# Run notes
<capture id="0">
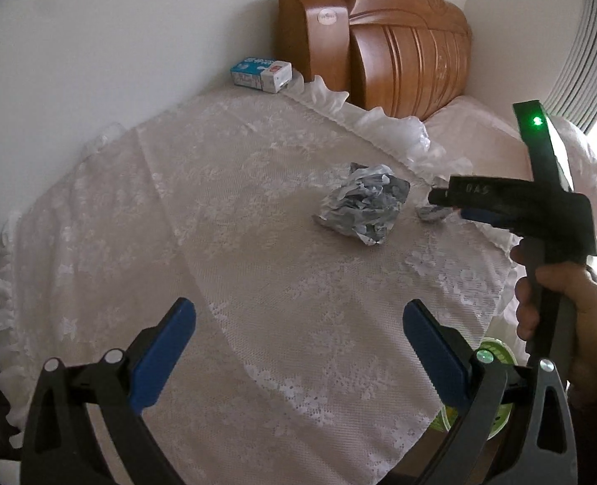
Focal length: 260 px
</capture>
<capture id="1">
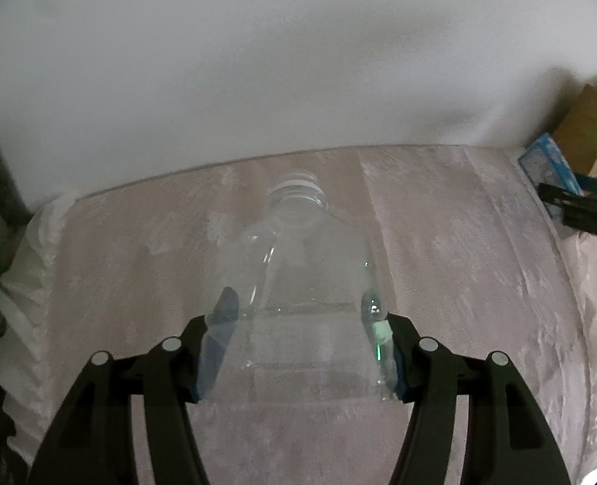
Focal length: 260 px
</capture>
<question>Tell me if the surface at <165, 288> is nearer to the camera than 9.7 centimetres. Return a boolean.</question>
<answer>false</answer>
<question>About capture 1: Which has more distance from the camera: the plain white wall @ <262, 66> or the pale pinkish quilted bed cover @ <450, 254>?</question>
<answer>It's the pale pinkish quilted bed cover.</answer>
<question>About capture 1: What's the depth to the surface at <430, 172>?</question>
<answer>Maybe 22.7 centimetres.</answer>
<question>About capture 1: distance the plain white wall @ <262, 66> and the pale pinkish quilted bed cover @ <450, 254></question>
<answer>Around 21.0 centimetres, point to point.</answer>
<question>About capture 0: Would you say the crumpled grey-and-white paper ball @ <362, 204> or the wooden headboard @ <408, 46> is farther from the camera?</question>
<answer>The wooden headboard is further away.</answer>
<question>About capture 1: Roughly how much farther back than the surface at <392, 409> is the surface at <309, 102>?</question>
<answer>About 6.3 centimetres further away.</answer>
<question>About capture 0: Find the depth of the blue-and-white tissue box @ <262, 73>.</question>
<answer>Close to 38.3 centimetres.</answer>
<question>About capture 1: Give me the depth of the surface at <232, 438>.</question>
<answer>It's about 12.2 centimetres away.</answer>
